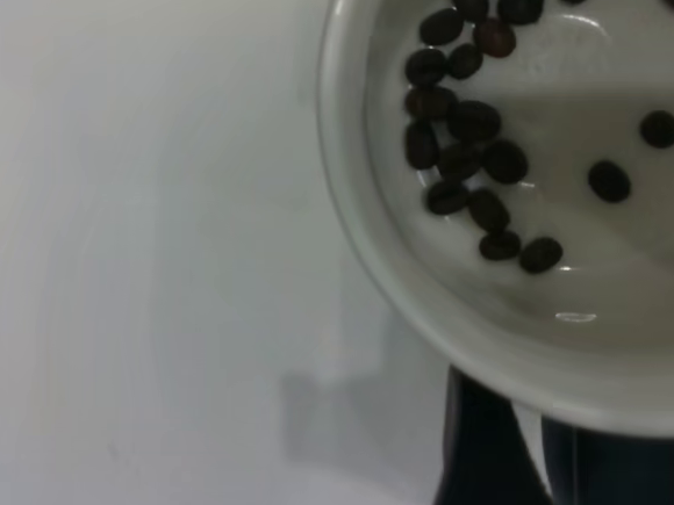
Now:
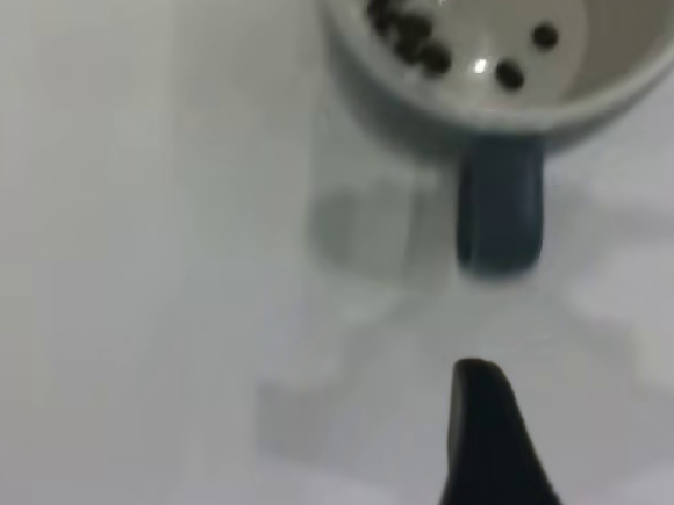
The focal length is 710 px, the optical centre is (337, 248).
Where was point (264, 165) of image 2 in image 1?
out of view
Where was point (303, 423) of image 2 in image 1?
[371, 282]
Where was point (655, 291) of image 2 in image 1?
out of view
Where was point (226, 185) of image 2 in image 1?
out of view
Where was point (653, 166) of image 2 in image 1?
out of view
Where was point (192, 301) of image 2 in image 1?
[216, 129]
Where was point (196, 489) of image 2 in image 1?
[239, 371]
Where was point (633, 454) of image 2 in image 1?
out of view
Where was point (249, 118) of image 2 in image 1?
out of view
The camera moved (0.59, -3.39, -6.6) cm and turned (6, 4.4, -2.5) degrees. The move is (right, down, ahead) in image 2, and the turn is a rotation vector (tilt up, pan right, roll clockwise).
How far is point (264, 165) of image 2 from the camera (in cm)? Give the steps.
Same point in image 1: out of view, so can't triangulate
Depth ≈ 25.8 cm
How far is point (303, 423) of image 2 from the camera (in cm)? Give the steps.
Same point in image 1: (371, 282)
Lens distortion: small
Without the rotation = (371, 282) rotated by (-6, -4.4, 2.5) degrees = (313, 357)
Parallax in y = 357 - 423 = -66 px
Pixels from centre = 357 - 248 = 109 px
Depth = (focal length · move down - pixels from centre · move ahead) / parallax = (710 · (-3.39) - 109 · (-6.6)) / (-66) = (-2406.9 - (-719.4)) / (-66) = -1687.5 / (-66) = 25.6 cm
